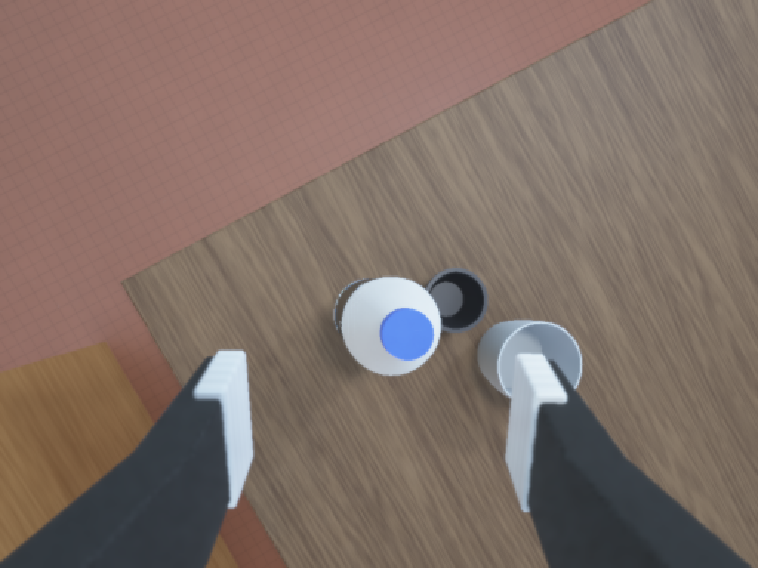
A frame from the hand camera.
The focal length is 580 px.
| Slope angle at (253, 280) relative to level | 0 degrees |
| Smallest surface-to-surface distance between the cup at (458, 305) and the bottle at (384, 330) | 1 centimeter |
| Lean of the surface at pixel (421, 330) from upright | 90 degrees |
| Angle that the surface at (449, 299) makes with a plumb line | 90 degrees |
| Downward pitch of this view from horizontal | 83 degrees |
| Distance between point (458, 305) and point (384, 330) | 22 centimeters |
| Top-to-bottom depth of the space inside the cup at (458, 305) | 4 centimeters |
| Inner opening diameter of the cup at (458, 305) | 5 centimeters |
